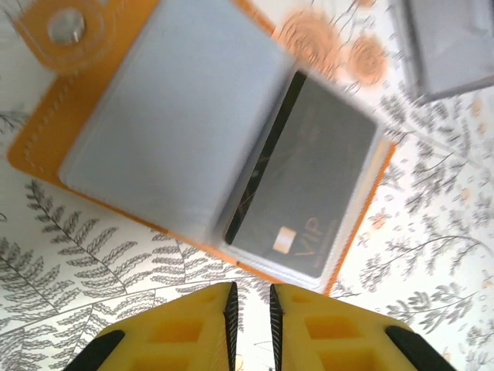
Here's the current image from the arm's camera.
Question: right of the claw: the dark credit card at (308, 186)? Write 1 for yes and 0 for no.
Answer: 1

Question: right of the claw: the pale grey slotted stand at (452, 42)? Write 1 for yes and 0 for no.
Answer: 1

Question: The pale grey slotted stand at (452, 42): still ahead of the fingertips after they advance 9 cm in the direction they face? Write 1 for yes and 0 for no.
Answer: 1

